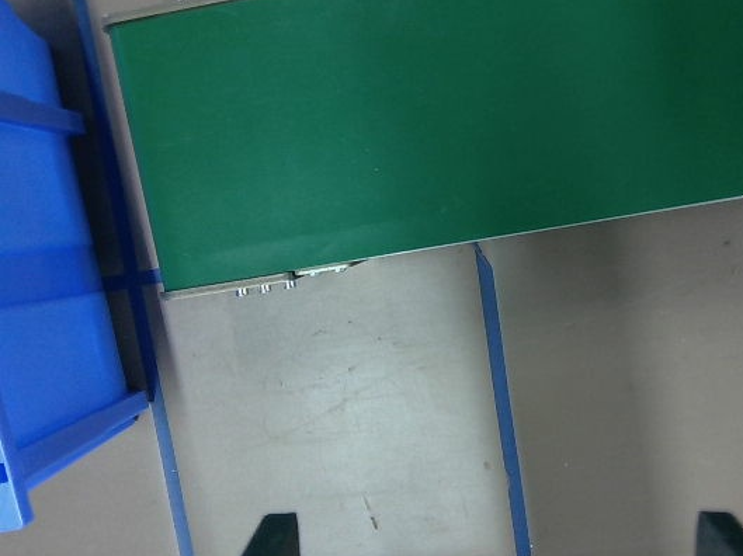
[INFO] the blue bin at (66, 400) left/right of gripper: Left.
[INFO] the blue bin distance along gripper axis: 22.1 centimetres.
